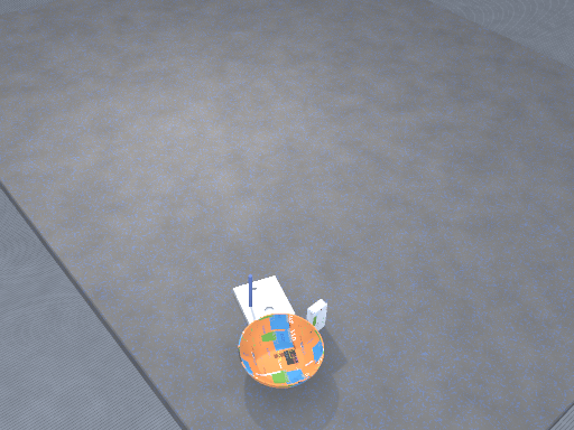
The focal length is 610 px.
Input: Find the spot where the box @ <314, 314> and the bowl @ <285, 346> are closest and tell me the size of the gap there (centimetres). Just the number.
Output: 0.5
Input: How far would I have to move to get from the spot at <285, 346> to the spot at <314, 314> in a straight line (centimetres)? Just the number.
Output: 6.2
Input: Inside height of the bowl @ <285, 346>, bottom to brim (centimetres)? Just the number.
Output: 3.1
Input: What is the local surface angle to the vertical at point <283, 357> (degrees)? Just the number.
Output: 90
